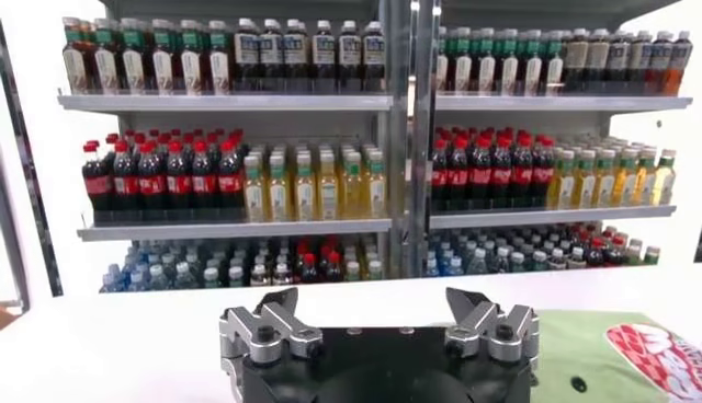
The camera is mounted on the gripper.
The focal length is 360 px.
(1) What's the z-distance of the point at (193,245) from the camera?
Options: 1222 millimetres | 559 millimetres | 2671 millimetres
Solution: 1222 millimetres
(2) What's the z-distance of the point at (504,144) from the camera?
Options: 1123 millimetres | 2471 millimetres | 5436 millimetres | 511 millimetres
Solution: 1123 millimetres
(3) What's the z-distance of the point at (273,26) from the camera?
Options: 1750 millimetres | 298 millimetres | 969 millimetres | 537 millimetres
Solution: 969 millimetres
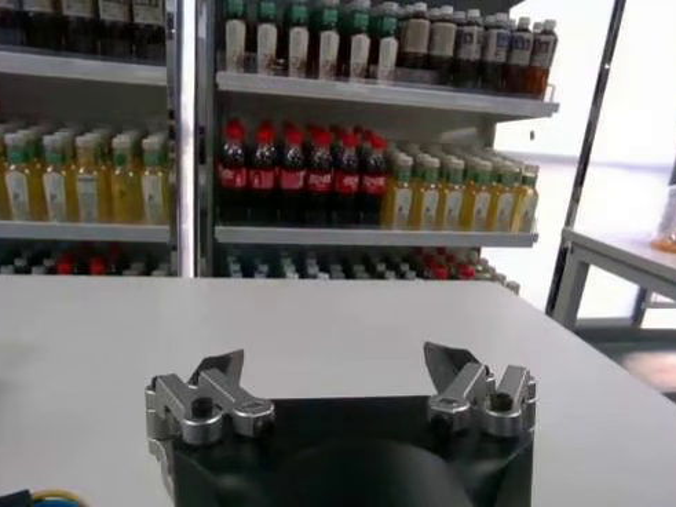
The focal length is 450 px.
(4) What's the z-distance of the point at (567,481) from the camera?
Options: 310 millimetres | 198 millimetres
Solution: 310 millimetres
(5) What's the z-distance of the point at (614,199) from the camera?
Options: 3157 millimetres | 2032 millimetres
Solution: 2032 millimetres
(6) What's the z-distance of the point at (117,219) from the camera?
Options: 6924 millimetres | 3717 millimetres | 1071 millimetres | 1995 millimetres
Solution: 1071 millimetres
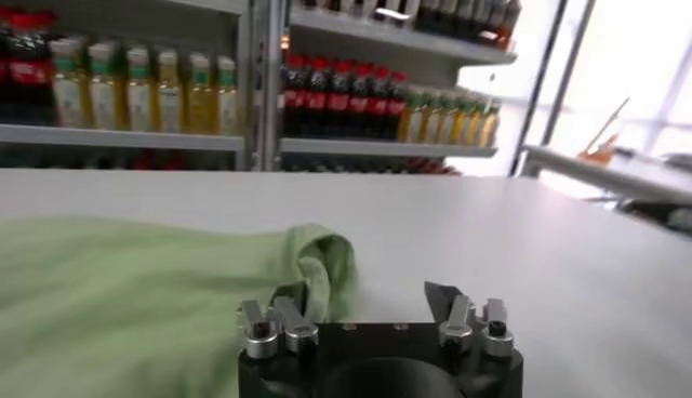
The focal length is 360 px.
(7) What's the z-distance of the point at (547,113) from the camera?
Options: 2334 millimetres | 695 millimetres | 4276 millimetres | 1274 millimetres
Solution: 2334 millimetres
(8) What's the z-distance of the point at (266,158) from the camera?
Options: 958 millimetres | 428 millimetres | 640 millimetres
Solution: 958 millimetres
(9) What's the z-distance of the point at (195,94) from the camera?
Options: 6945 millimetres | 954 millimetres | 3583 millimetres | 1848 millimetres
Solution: 954 millimetres
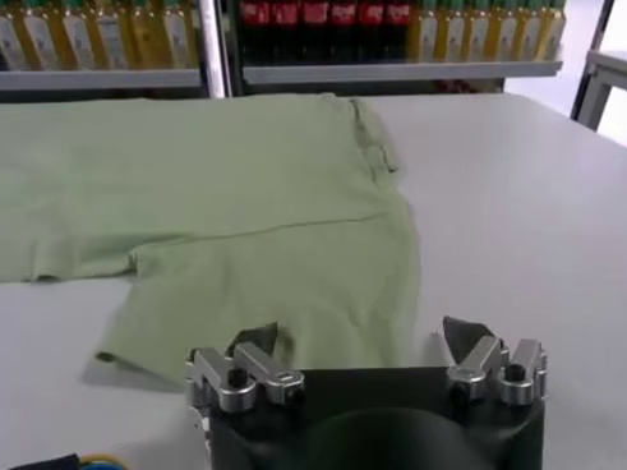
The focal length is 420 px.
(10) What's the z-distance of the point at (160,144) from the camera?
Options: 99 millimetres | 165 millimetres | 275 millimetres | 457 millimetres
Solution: 457 millimetres
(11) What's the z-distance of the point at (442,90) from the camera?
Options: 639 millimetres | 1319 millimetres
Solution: 1319 millimetres
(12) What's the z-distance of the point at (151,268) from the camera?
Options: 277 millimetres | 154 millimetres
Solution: 277 millimetres
